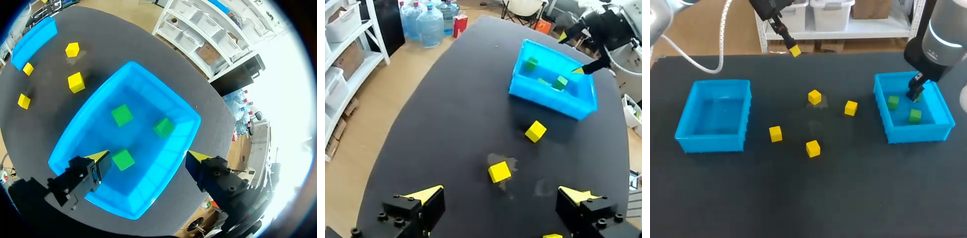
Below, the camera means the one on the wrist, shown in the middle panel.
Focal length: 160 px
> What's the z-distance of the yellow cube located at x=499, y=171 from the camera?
26.4 cm
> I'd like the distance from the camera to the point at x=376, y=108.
112.2 cm
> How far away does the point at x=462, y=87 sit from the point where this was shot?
37.9 cm
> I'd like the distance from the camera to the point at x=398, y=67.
135.1 cm
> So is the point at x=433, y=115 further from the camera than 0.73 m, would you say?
no
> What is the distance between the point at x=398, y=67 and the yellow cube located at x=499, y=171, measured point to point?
153.5 cm
